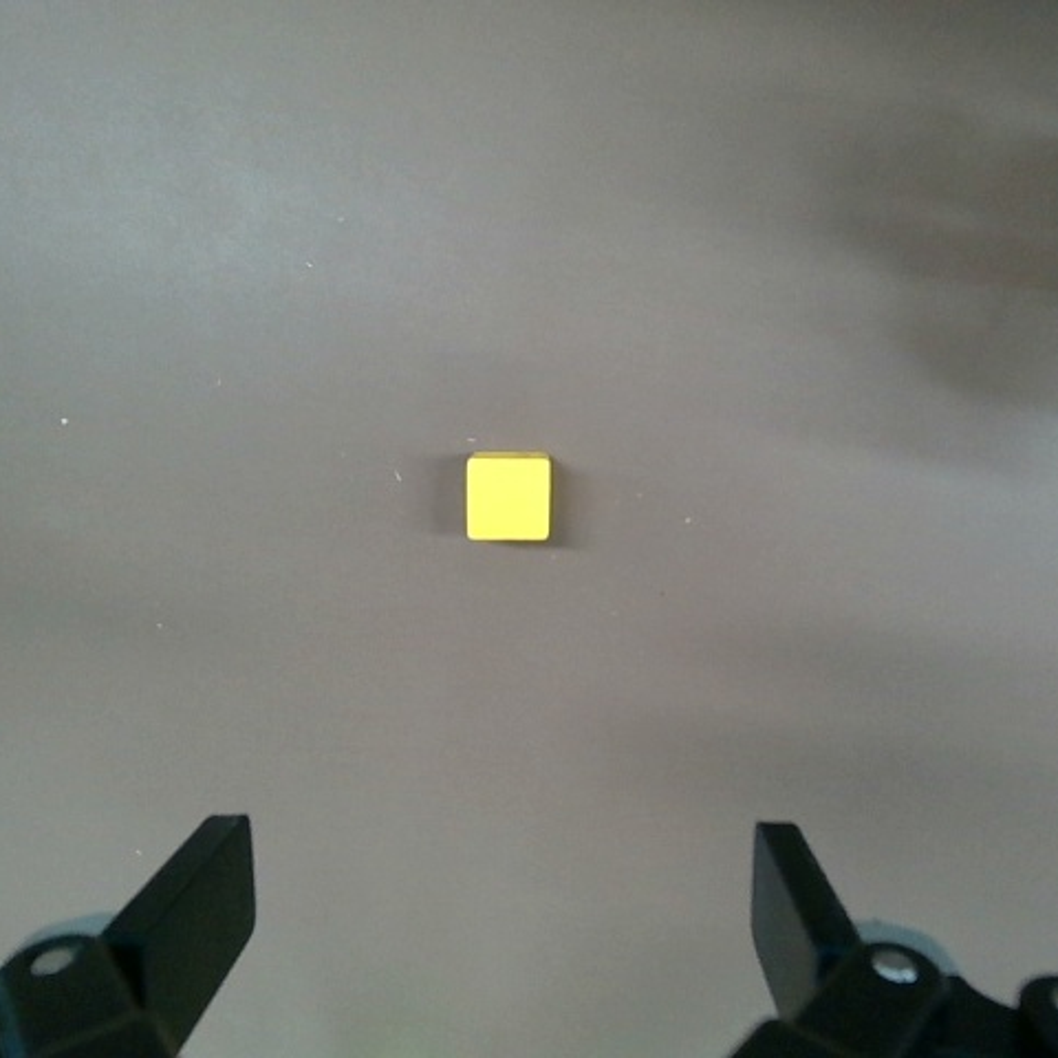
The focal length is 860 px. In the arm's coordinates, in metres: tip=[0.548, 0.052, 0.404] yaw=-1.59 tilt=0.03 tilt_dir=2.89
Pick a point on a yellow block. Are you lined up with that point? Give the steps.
Yellow block: pixel (505, 483)
Going straight down, the gripper lands at: (548, 536)
Gap right in the image ≈ -0.024 m
Gap up in the image ≈ 0.040 m
Image right, in the arm's axes = (cos(yaw), sin(yaw)) = (cos(-1.59), sin(-1.59)) = (-0.019, -1.000)
Image up, in the arm's axes = (-sin(yaw), cos(yaw)) = (1.000, -0.019)
Move = gap right × image right + gap up × image up = -0.024 × (-0.019, -1.000) + 0.040 × (1.000, -0.019) = (0.040, 0.023) m
Goal = tip + move = (0.548, 0.052) + (0.040, 0.023) = (0.588, 0.075) m
Length of the move = √(0.040² + 0.023²) = 0.046 m
Lined up (within 0.02 m)? 0.046 ≥ 0.02, so no
